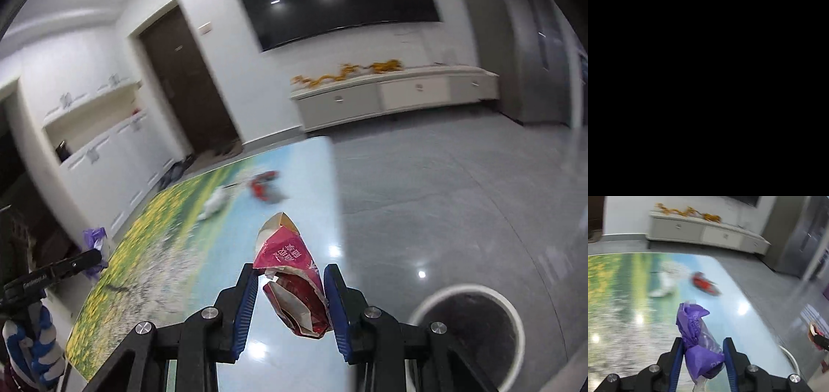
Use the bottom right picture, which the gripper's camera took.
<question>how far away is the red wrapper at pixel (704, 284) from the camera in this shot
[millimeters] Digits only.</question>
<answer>369</answer>
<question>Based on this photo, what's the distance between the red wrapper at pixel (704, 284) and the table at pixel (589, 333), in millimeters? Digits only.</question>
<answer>292</answer>
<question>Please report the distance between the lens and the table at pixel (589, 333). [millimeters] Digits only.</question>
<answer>188</answer>
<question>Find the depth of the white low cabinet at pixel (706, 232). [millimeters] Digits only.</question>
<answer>1665</answer>
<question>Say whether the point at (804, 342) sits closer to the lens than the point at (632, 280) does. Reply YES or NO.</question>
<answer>NO.</answer>
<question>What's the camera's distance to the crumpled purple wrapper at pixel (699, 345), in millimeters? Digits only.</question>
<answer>105</answer>
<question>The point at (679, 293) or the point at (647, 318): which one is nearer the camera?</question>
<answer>point at (647, 318)</answer>
